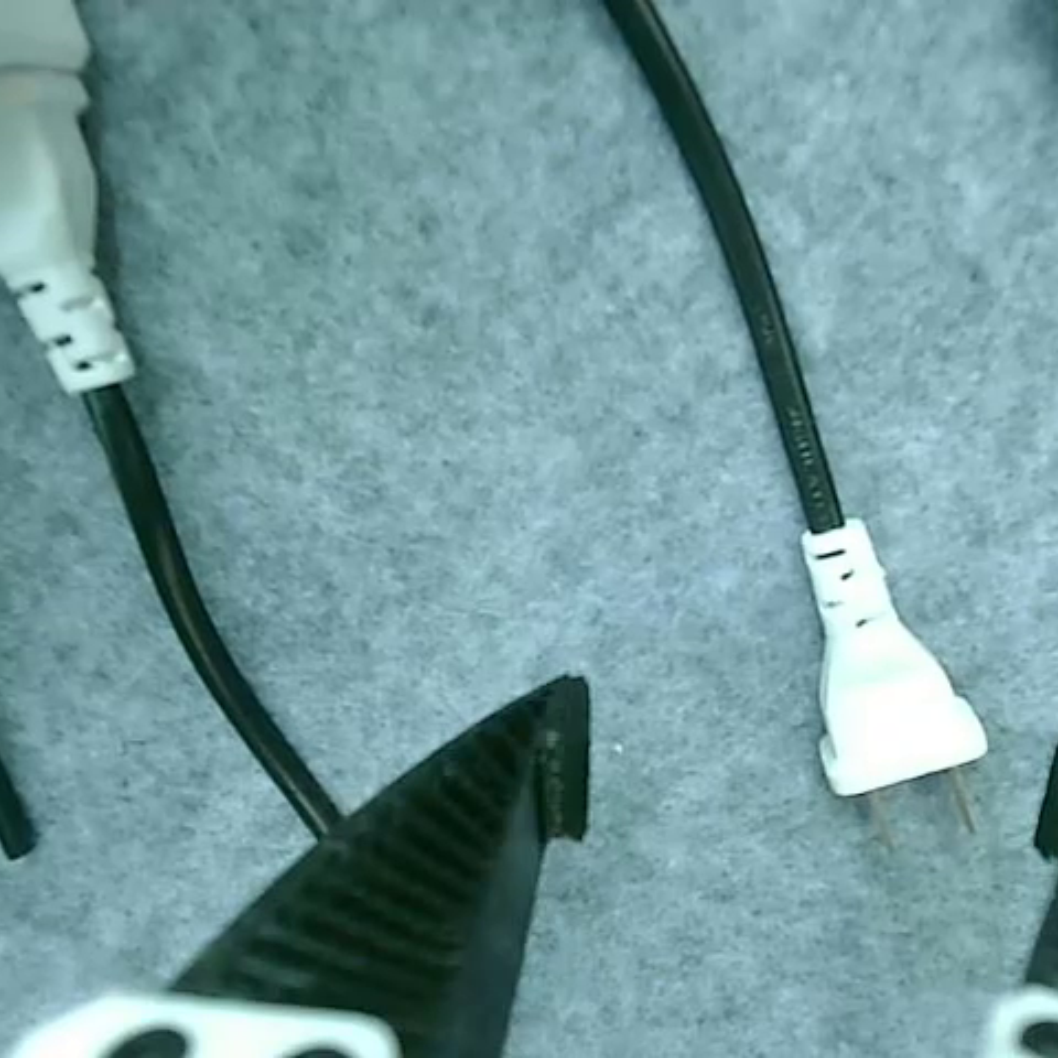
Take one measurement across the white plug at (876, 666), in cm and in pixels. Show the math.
True size: about 3.8 cm
Opposite edges: (831, 532), (913, 777)
Size in the image = sqrt((913 - 831)^2 + (777 - 532)^2) = 258 px
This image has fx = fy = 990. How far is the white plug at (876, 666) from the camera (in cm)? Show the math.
Distance = focal length * true size / size in the image = 990 * 3.8 / 258 = 14.6 cm
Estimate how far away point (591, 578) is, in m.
0.156
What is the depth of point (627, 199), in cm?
13.9
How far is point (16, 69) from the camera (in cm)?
12.1
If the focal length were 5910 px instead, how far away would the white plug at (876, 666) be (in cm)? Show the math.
Distance = focal length * true size / size in the image = 5910 * 3.8 / 258 = 87.0 cm
